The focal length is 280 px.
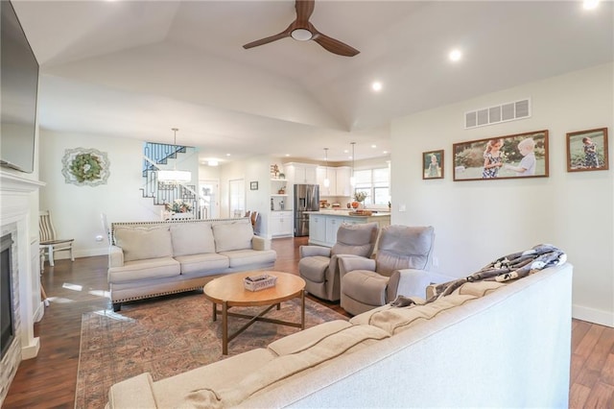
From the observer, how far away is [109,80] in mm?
3391

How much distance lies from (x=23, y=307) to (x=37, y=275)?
0.92 m

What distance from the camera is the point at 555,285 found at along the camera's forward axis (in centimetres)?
135

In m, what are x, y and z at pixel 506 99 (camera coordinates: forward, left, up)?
(3.49, -2.49, 1.32)

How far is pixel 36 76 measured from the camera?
2.42 metres

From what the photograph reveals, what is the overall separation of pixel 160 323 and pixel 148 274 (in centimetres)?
67

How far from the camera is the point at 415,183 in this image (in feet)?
14.8

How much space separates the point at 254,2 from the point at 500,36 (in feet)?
8.56

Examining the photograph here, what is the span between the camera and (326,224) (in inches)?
268

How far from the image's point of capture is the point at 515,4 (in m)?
2.61

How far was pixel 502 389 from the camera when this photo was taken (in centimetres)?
103

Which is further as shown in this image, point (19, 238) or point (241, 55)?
point (241, 55)

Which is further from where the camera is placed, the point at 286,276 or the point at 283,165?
the point at 283,165

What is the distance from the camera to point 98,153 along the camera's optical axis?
600 cm

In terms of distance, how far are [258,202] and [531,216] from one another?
7.05m

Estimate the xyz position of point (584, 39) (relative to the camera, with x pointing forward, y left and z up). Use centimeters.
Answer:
(267, -266, 157)

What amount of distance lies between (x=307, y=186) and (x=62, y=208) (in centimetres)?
601

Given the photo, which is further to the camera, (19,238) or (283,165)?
(283,165)

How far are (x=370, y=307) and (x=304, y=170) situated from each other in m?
6.79

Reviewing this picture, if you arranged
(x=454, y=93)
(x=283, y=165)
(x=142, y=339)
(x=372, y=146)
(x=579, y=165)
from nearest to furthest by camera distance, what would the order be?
(x=142, y=339) < (x=579, y=165) < (x=454, y=93) < (x=372, y=146) < (x=283, y=165)

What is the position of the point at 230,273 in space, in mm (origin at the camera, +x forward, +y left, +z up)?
(3883, 1062, -955)

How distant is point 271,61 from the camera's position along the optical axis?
4.22m

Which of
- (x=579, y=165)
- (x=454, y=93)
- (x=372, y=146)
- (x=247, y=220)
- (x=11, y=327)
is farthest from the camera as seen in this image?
(x=372, y=146)
